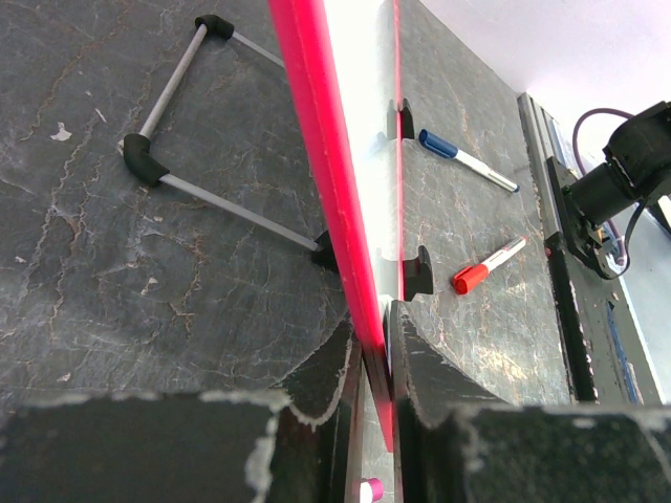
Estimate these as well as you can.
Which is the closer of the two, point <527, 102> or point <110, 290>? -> point <110, 290>
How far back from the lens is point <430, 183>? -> 37.3 centimetres
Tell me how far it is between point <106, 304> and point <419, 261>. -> 15.6 centimetres
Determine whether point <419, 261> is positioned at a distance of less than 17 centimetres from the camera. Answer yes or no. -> no
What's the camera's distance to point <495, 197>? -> 43.6 centimetres
